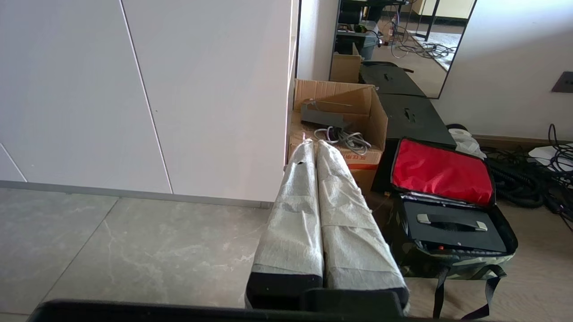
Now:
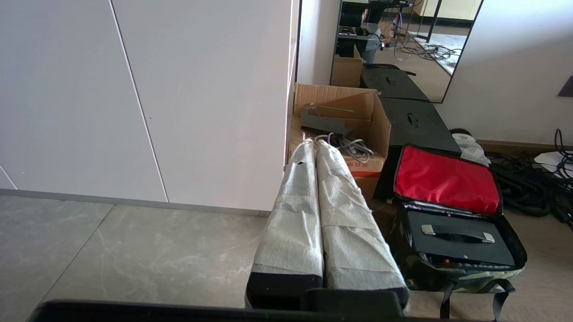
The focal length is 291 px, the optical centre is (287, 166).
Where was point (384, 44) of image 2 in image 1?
[382, 42]
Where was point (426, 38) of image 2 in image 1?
[424, 37]
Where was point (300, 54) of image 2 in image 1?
[299, 52]
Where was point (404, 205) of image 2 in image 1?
[401, 196]
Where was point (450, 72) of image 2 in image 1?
[447, 69]
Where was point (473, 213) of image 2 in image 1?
[467, 203]
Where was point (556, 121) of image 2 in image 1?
[550, 116]
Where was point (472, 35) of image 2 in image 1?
[466, 33]
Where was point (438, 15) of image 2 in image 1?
[436, 14]
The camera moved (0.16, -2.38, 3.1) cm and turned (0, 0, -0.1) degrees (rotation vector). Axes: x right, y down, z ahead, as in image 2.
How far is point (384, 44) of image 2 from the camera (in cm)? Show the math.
In image 1: (382, 42)
Lens distortion: small
With the camera's turn undone = (382, 42) rotated by (0, 0, 0.1) degrees = (382, 42)
Disparity in x = 382 - 384 = -2 px, too small to triangulate
Estimated depth ≈ 113.1 cm
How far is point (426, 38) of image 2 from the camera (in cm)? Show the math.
In image 1: (424, 37)
Lens distortion: small
With the camera's turn undone = (424, 37) rotated by (0, 0, 0.1) degrees = (424, 37)
Disparity in x = 424 - 426 = -2 px, too small to triangulate
Estimated depth ≈ 110.5 cm
